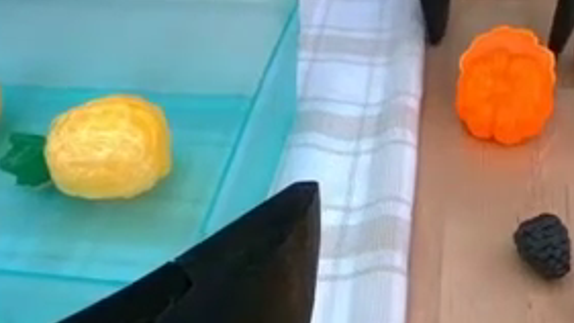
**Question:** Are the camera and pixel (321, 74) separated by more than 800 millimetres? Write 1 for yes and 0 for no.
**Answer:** 0

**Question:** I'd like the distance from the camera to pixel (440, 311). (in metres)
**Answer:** 0.269 metres

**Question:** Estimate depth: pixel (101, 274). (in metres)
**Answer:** 0.301 metres

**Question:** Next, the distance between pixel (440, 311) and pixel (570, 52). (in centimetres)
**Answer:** 20.9 centimetres

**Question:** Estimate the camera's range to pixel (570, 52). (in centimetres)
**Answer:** 38.7 centimetres

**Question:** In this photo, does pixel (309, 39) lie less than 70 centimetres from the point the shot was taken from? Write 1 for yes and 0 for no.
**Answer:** 1

